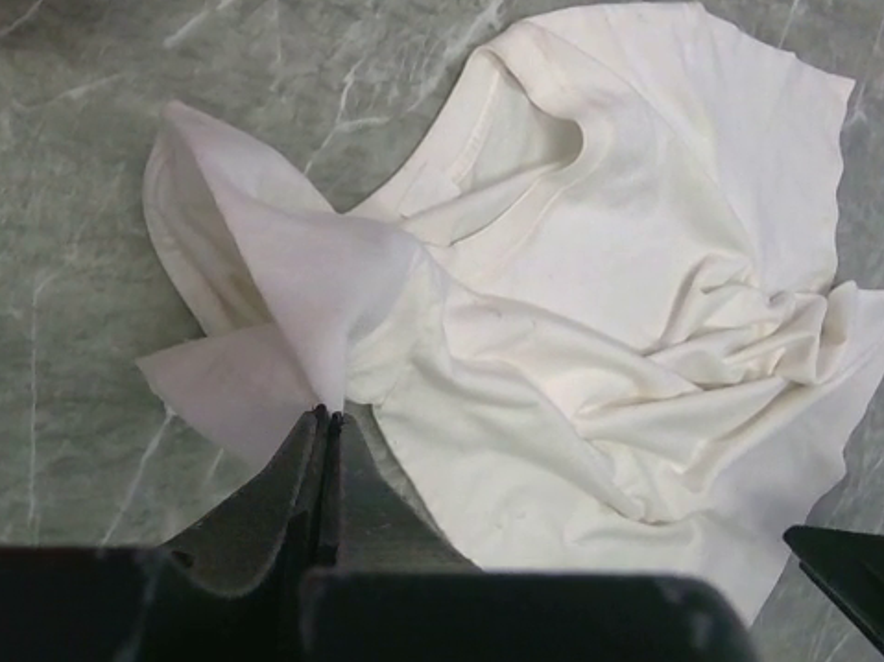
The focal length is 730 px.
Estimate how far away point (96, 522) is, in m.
0.299
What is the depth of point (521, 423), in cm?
38.8
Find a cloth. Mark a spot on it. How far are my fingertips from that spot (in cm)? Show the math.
Where the fingertips would meet: pixel (332, 428), depth ≈ 14.9 cm
Cloth: pixel (582, 314), depth ≈ 43.1 cm
Ahead = object depth - fingertip depth = 43.1 - 14.9 = 28.2 cm
Right of the fingertips ≈ 13.8 cm
Down from the fingertips ≈ -3.4 cm
Distance = sqrt(ahead^2 + right^2 + down^2) = sqrt(28.2^2 + 13.8^2 + (-3.4)^2) = 31.6 cm
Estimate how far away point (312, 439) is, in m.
0.124
